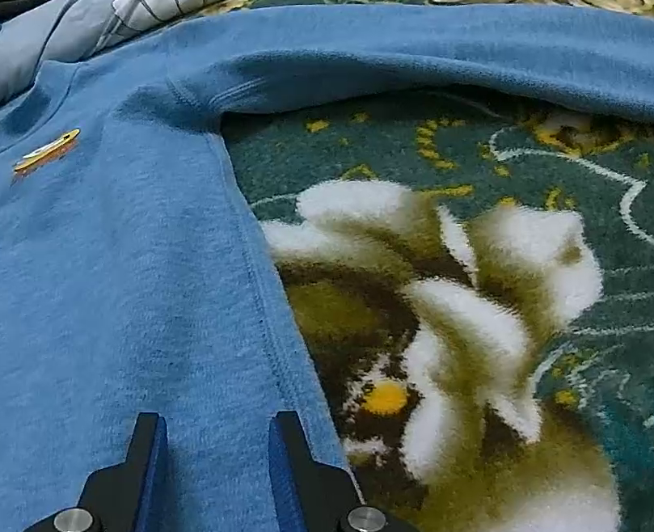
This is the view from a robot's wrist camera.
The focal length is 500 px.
The estimated depth of pixel (451,365) from the camera is 13.3 cm.
Out of the small yellow badge seen at (47,152) and the blue sweater seen at (53,310), closest to the camera is the blue sweater.
In terms of distance to the camera, between pixel (616,458) and pixel (54,267) the larger belongs to pixel (54,267).
Going straight from the small yellow badge seen at (47,152) to pixel (284,415) covers 21.0 cm.
